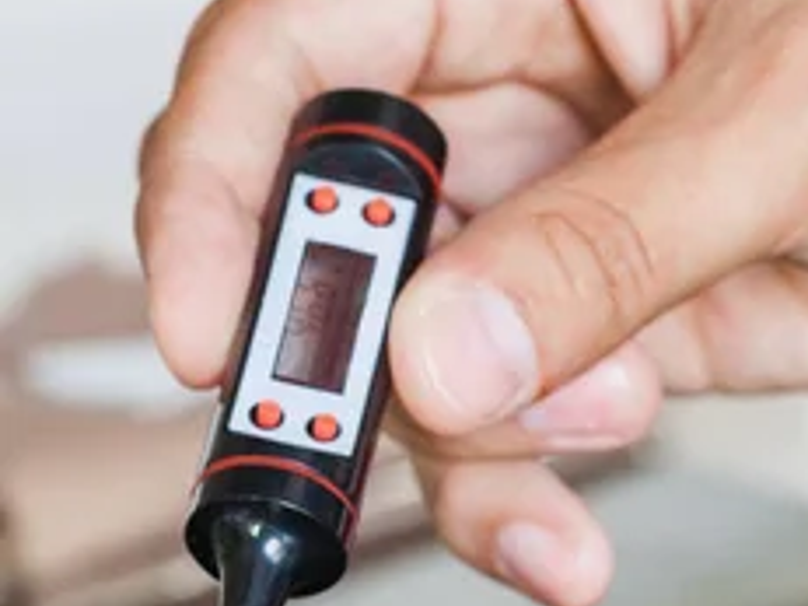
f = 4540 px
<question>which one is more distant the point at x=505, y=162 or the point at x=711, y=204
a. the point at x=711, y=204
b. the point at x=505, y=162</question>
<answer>b</answer>
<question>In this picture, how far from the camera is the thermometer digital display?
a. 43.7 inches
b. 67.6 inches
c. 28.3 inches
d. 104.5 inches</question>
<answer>c</answer>
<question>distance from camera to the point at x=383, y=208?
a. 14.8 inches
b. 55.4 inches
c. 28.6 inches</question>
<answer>c</answer>
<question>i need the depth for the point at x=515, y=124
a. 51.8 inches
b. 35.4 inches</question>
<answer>b</answer>
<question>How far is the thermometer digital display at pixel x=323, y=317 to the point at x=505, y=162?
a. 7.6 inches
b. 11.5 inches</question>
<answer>a</answer>
